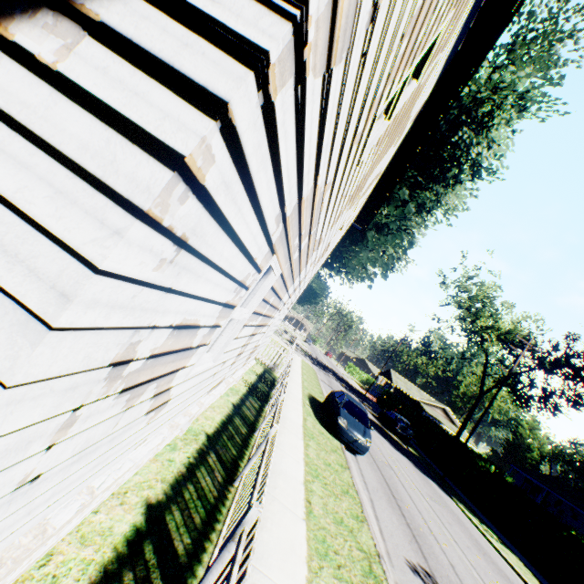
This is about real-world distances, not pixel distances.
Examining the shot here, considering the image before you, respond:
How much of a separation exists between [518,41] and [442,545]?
2568 cm

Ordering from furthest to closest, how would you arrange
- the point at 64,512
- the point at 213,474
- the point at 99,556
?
1. the point at 213,474
2. the point at 99,556
3. the point at 64,512

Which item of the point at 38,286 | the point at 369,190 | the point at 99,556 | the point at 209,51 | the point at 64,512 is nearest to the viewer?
the point at 38,286

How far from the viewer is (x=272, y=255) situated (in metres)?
3.01

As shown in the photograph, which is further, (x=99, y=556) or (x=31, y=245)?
(x=99, y=556)

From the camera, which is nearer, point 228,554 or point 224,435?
point 228,554

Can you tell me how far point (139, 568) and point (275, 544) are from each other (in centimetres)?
224

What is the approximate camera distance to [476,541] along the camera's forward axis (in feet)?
41.1

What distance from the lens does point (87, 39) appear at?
1061 mm

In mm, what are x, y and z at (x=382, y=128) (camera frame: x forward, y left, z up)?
(4254, -1323, 2386)

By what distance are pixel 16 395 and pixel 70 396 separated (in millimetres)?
325

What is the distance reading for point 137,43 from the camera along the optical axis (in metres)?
1.05

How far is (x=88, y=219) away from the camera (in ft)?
3.23

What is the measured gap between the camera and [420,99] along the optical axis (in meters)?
6.02

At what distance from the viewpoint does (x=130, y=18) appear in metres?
1.07

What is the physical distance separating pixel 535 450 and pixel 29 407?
317 feet

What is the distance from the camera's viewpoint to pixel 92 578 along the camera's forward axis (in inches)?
110

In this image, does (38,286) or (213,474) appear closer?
(38,286)

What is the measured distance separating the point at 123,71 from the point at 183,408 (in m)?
3.95

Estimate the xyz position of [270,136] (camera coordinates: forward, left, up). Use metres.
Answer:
(1.42, 0.10, 0.76)

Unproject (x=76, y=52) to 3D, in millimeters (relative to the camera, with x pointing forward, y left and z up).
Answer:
(1056, 780, 866)

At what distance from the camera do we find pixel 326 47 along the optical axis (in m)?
1.37

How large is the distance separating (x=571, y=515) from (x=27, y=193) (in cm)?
5145
